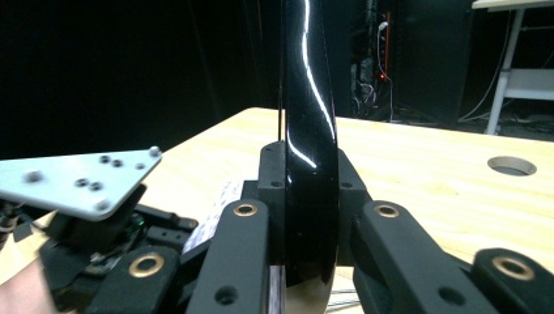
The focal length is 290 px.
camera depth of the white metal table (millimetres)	1382
